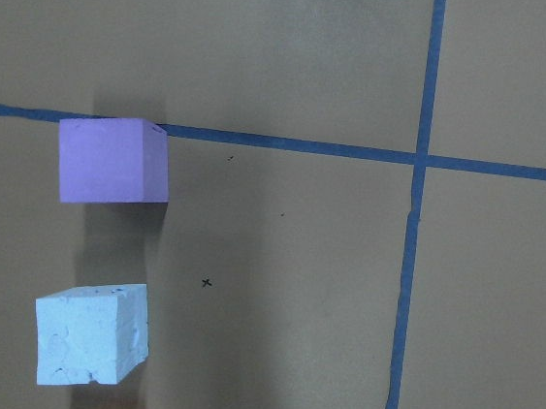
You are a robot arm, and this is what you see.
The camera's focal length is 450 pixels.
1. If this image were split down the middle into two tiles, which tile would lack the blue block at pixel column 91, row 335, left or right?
Right.
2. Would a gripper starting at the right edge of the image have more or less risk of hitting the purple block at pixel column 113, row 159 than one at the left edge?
Less.
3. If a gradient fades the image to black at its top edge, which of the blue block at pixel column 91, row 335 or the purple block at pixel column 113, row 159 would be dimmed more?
The purple block.
